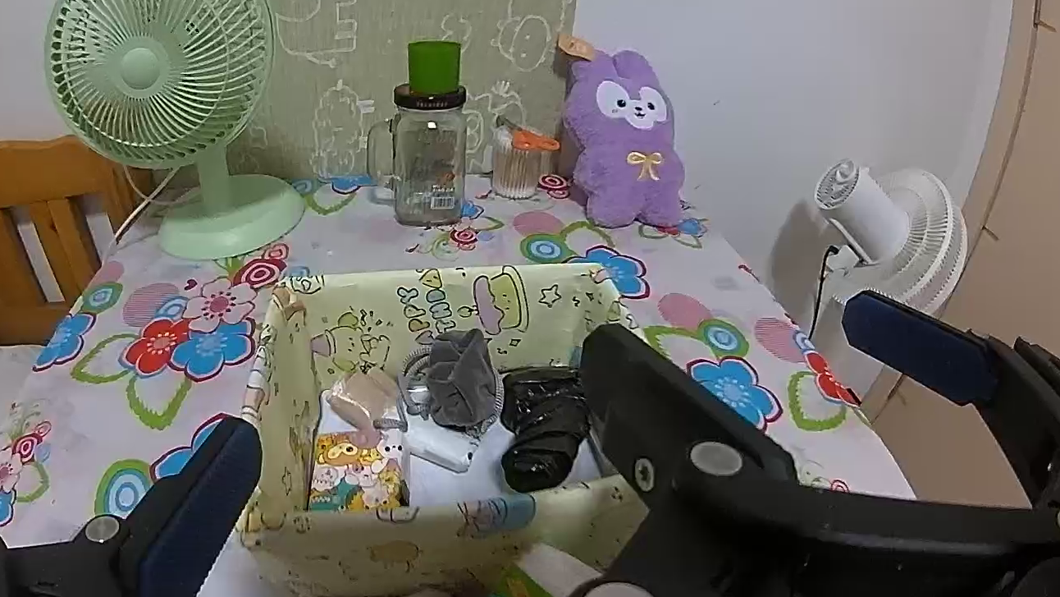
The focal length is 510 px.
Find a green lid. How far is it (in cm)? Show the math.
Position in the image: (432, 61)
Endpoints: (408, 67), (459, 67)
Apparent size = 459 - 408 = 51 px
Real size ≈ 4.8 cm
Distance = focal length × real size / apparent size = 510 × 4.8 / 51 = 48.0 cm
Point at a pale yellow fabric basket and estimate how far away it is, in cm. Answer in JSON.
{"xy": [328, 328], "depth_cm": 29.3}
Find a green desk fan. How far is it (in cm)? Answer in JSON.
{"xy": [159, 32], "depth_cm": 30.1}
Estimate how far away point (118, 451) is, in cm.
27.3
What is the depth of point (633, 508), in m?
0.185
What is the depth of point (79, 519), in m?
0.224
